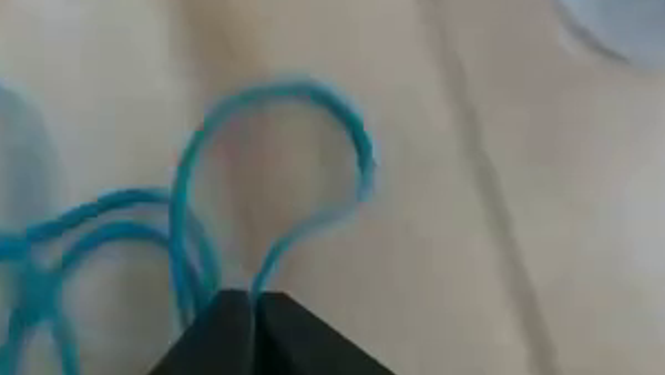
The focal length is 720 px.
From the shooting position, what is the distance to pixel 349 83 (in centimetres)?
12.8

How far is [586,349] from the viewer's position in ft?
0.423

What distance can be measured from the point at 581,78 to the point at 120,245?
8.5 cm

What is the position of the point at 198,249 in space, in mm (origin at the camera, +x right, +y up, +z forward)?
(-22, -10, 118)

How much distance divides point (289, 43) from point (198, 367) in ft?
0.224

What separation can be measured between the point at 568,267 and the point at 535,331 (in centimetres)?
1.2

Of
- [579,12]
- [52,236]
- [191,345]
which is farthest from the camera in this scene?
[579,12]

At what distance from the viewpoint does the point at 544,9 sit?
138 mm

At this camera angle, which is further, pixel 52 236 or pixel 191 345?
pixel 52 236

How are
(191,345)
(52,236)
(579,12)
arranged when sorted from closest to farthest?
(191,345) < (52,236) < (579,12)

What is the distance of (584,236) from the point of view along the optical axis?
13.2cm

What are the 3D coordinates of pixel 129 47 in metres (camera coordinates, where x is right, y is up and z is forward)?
(-0.035, 0.024, 0.122)

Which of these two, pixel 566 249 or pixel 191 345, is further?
pixel 566 249

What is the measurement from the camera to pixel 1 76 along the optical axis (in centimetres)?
11.6

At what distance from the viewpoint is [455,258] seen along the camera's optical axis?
12.7cm

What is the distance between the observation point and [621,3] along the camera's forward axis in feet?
0.458

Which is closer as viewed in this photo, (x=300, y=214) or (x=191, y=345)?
(x=191, y=345)

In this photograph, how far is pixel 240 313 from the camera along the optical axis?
95 mm

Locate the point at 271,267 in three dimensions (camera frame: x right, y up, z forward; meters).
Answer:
(-0.010, -0.013, 0.120)

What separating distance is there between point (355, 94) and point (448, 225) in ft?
0.090

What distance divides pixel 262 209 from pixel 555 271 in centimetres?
5.0

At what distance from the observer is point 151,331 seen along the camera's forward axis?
114 millimetres

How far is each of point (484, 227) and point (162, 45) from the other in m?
0.063
